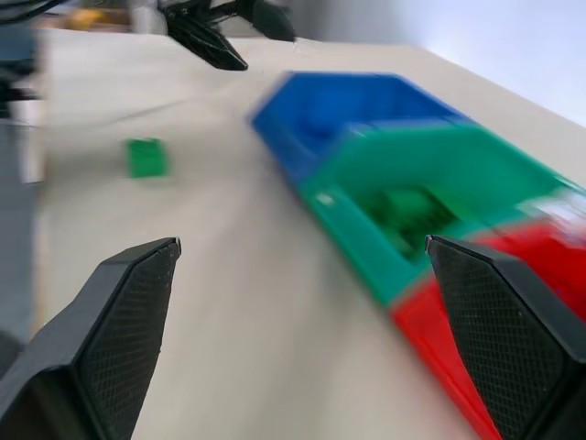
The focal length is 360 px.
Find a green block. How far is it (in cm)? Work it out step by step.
Position in the image: (146, 158)
Endpoints: (146, 138), (146, 177)
Span in pixels = 177 - 138 = 39 px
Actual span ≈ 3.7 cm
Depth = focal length * actual span / span in pixels = 360 * 3.7 / 39 = 34.2 cm
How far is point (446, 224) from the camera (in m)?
0.30
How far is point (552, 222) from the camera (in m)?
0.23
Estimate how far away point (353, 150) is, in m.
0.28
